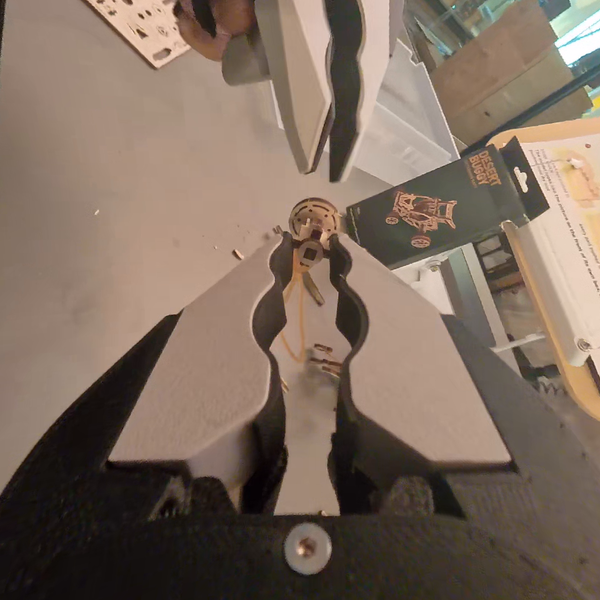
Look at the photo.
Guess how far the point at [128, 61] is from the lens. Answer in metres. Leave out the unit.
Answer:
0.345
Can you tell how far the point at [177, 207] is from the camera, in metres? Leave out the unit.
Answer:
0.327
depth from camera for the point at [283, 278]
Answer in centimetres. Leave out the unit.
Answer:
12.3
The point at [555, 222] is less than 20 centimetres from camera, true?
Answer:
No
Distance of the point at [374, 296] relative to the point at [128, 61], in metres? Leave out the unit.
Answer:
0.368
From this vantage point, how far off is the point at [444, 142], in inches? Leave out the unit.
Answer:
23.5
